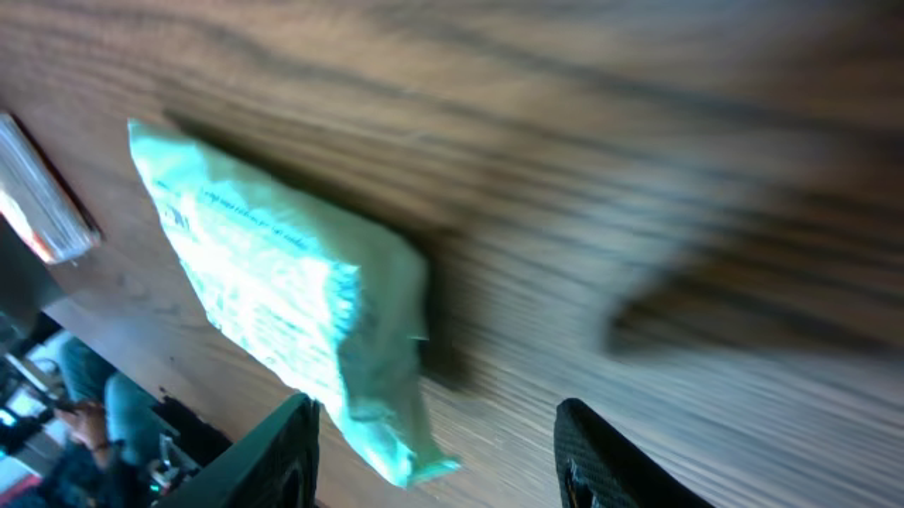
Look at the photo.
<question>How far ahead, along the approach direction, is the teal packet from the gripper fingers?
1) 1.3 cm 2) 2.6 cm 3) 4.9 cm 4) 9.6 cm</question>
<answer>2</answer>
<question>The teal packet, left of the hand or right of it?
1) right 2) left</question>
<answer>2</answer>
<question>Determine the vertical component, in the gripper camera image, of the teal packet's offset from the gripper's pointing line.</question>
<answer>1.3 cm up</answer>
